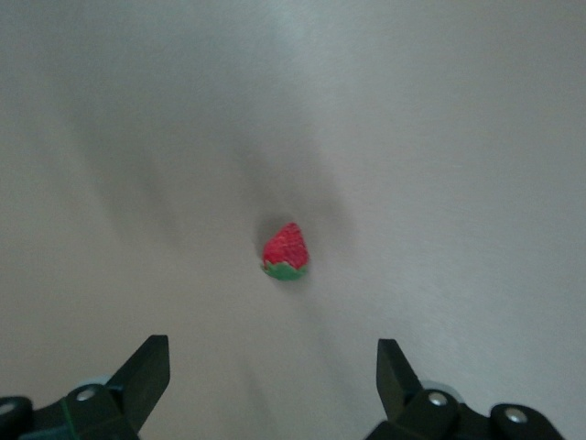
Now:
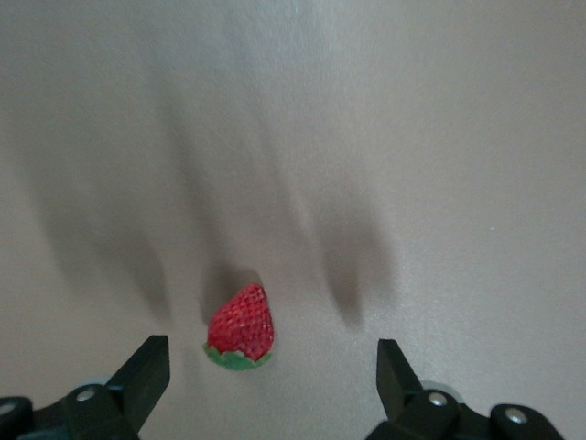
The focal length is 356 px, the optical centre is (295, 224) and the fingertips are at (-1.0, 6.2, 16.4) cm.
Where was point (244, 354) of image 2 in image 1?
[288, 263]
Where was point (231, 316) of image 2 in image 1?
[277, 240]
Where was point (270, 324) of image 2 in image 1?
[304, 246]
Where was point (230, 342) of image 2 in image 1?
[278, 256]
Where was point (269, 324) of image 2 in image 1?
[303, 246]
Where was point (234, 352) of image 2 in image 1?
[282, 262]
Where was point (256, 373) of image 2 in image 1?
[297, 288]
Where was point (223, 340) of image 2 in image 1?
[274, 255]
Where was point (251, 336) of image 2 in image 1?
[292, 252]
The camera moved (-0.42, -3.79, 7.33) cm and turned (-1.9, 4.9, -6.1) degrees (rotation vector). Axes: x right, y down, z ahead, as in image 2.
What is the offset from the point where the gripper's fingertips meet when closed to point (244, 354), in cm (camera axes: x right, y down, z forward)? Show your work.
In image 1: (288, 263)
Lens distortion: small
Without the rotation = (288, 263) rotated by (1.9, -4.9, 6.1) degrees = (254, 249)
Shift in y = 249 - 354 = -105 px
Pixels from centre = 249 - 224 = 25 px
Depth = (focal length * move down - pixels from centre * move ahead) / shift = (356 * (-3.79) - 25 * 7.33) / (-105) = (-1349.24 - 183.25) / (-105) = -1532.49 / (-105) = 14.6 cm
Right of the camera = (x - centre x) * depth / focal length = (244 - 295) * 14.6 / 356 = -2.1 cm
Down from the camera = (y - centre y) * depth / focal length = (354 - 224) * 14.6 / 356 = 5.3 cm
Offset = (right, down, depth) - fingertips = (-2.1, 5.3, 14.6) - (-1.0, 6.2, 16.4) = (-1.1, -0.9, -1.8) cm
Would the fingertips close on that exact spot? maybe
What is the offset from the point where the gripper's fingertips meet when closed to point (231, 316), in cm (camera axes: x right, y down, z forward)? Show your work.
In image 1: (277, 240)
Lens distortion: small
Without the rotation = (277, 240) rotated by (1.9, -4.9, 6.1) degrees = (245, 225)
Shift in y = 225 - 316 = -91 px
Pixels from centre = 225 - 224 = 1 px
Depth = (focal length * move down - pixels from centre * move ahead) / shift = (356 * (-3.79) - 1 * 7.33) / (-91) = (-1349.24 - 7.33) / (-91) = -1356.57 / (-91) = 14.9 cm
Right of the camera = (x - centre x) * depth / focal length = (231 - 295) * 14.9 / 356 = -2.7 cm
Down from the camera = (y - centre y) * depth / focal length = (316 - 224) * 14.9 / 356 = 3.9 cm
Offset = (right, down, depth) - fingertips = (-2.7, 3.9, 14.9) - (-1.0, 6.2, 16.4) = (-1.7, -2.3, -1.5) cm
Would the fingertips close on that exact spot? no
